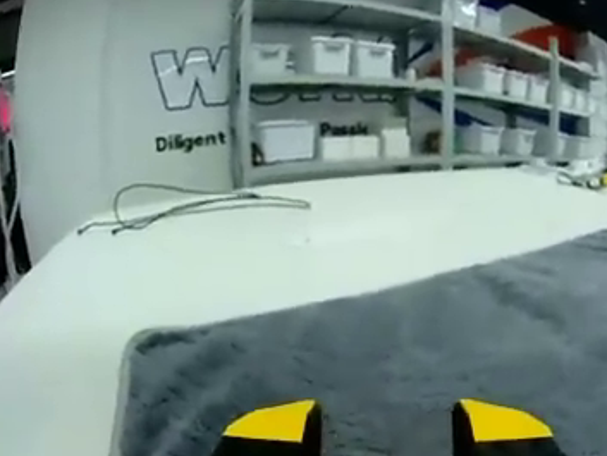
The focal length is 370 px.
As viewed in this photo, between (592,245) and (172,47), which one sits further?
(172,47)

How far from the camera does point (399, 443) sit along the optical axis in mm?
157

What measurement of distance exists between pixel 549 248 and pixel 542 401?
1.049 feet

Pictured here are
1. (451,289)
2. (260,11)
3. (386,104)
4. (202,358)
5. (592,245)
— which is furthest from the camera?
(386,104)

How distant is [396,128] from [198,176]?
5.166 feet

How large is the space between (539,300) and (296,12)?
2.600 meters

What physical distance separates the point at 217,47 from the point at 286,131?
2.949ft

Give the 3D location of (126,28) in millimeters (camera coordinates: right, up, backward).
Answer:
(-1395, 1441, -2184)

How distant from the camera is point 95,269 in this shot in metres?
0.480

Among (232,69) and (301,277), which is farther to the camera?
(232,69)

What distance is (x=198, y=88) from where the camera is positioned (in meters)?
2.496

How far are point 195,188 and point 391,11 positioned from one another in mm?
1903

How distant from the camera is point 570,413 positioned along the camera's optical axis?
0.145 metres

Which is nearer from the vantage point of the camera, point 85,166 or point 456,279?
point 456,279

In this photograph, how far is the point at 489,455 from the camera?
0.220ft

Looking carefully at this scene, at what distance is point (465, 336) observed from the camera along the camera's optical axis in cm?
24.5

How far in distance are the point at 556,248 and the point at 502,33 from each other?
4.209m

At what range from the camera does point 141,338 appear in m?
0.270

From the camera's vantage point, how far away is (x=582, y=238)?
0.431 m

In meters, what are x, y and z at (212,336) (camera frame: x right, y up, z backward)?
(-0.075, -0.084, -0.276)

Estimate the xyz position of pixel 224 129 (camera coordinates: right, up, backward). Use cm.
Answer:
(-61.1, 72.1, -262.5)

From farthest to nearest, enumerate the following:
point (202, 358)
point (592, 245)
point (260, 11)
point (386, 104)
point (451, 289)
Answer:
point (386, 104) > point (260, 11) > point (592, 245) > point (451, 289) > point (202, 358)

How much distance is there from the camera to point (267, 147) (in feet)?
7.907
